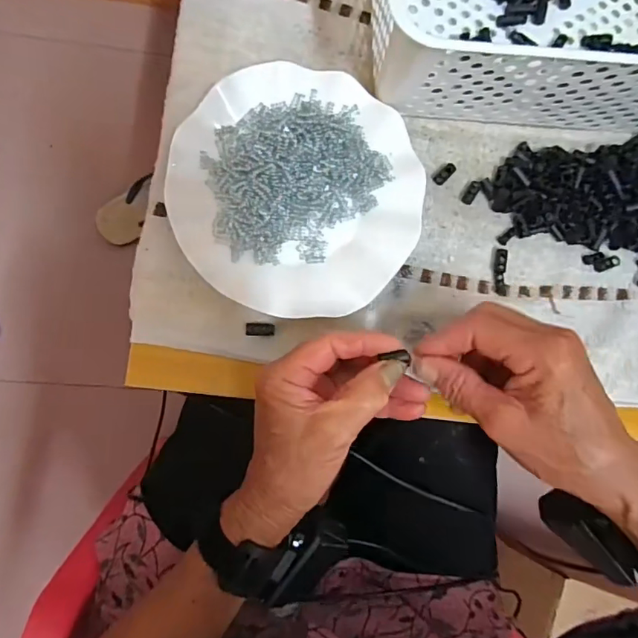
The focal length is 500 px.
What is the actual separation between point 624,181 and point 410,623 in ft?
1.26

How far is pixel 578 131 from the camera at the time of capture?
404 millimetres

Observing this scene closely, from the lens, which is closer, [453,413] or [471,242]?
[453,413]

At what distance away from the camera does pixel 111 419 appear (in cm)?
82.0

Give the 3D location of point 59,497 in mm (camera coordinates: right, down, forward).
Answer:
(-417, 285, 797)

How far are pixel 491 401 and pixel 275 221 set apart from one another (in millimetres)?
191

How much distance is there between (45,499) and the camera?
31.24 inches

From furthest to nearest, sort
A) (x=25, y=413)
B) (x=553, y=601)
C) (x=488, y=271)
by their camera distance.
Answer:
(x=25, y=413) > (x=553, y=601) > (x=488, y=271)

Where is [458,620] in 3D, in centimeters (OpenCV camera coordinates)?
(11.1, 24.1, 41.3)

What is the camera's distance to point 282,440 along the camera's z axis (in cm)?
29.0

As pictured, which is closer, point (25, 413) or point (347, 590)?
point (347, 590)

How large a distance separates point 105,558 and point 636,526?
0.38 m

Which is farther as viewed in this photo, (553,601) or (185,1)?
(553,601)

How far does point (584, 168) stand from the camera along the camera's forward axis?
0.40m

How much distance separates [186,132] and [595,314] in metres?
0.34

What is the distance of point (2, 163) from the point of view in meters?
0.78

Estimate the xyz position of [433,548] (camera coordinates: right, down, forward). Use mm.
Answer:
(104, 208, 466)

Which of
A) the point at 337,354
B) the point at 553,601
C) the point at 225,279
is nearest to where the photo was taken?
the point at 337,354

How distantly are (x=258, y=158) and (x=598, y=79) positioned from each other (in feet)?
0.76

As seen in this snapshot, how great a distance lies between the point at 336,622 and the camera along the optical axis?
383mm

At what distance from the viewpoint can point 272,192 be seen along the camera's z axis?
358 mm

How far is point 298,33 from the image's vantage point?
1.269 ft

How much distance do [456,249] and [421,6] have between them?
20.5 centimetres
